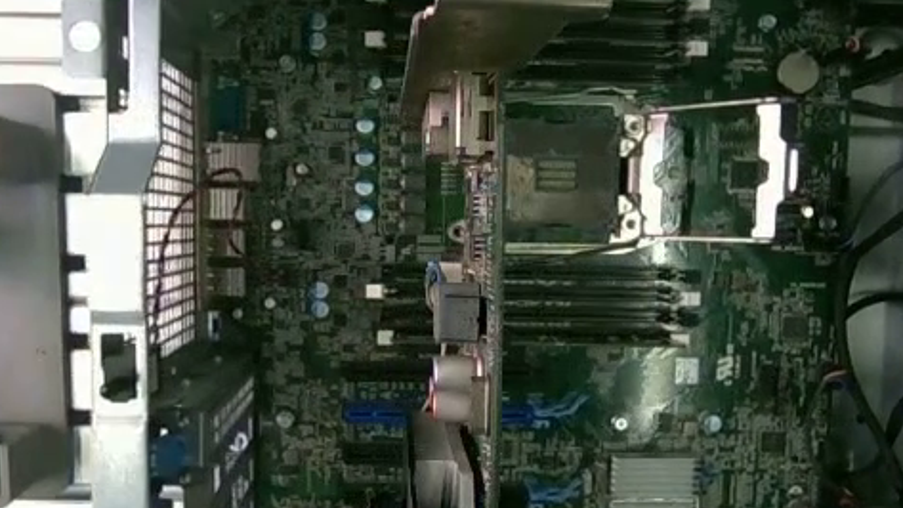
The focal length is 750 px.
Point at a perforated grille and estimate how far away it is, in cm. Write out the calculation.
Location: (178, 92)
Endpoints: (170, 63), (170, 352)
Size in pixels = 352 - 63 = 289 px
Actual size ~ 11.1 cm
Distance = focal length * actual size / size in pixels = 750 * 11.1 / 289 = 28.8 cm
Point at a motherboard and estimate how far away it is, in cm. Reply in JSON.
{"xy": [653, 447], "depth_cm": 37.3}
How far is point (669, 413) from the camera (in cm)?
37.1
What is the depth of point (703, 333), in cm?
36.8
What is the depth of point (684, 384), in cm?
37.0
